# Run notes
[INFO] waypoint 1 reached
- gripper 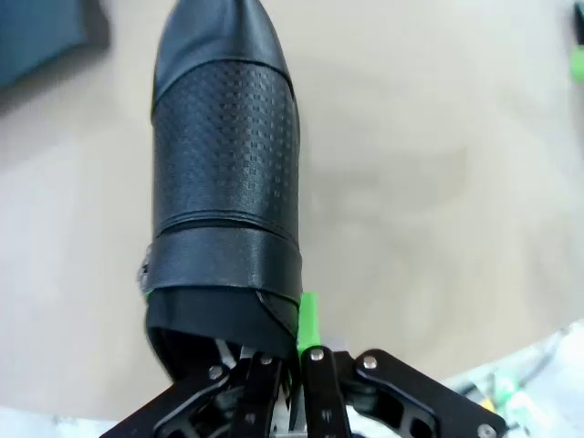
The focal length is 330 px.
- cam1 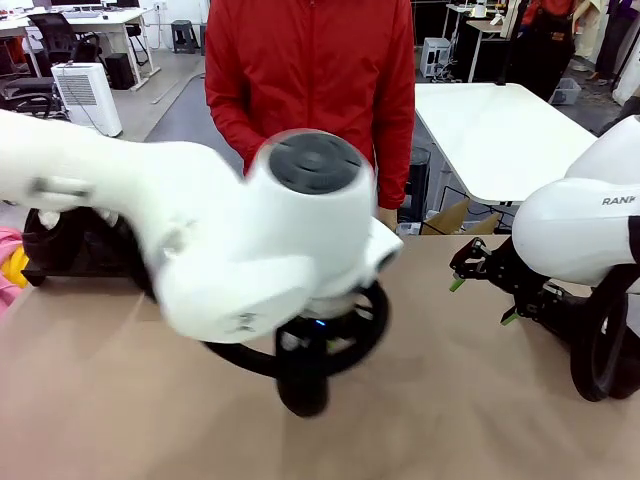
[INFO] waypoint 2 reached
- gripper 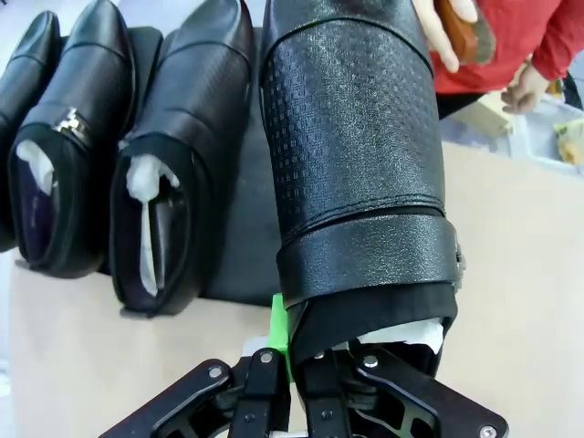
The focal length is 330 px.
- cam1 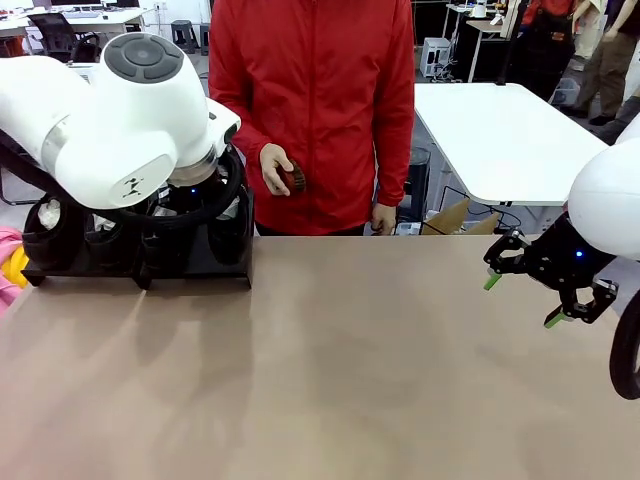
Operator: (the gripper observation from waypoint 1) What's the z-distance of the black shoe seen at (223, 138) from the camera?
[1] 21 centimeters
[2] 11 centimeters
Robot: [2] 11 centimeters
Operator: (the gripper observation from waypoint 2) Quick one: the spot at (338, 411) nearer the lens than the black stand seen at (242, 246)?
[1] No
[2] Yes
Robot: [2] Yes
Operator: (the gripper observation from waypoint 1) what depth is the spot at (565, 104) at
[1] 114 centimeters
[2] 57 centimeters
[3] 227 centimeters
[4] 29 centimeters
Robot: [4] 29 centimeters
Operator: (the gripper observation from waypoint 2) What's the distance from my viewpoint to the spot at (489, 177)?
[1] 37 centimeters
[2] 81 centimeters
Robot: [1] 37 centimeters
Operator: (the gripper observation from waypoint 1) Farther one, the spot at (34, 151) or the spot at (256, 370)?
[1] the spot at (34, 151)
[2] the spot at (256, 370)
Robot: [1] the spot at (34, 151)
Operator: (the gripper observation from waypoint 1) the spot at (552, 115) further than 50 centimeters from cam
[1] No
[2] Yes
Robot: [1] No
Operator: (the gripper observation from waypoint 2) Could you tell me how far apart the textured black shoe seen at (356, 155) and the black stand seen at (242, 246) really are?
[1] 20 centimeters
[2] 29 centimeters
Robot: [1] 20 centimeters
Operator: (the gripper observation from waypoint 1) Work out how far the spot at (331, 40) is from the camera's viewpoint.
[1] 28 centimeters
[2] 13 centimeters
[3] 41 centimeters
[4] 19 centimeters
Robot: [1] 28 centimeters
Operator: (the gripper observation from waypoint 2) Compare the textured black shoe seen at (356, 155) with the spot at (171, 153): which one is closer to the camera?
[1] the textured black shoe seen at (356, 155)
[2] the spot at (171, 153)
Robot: [1] the textured black shoe seen at (356, 155)
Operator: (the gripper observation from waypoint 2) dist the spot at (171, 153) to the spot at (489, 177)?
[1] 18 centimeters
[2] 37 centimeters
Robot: [2] 37 centimeters
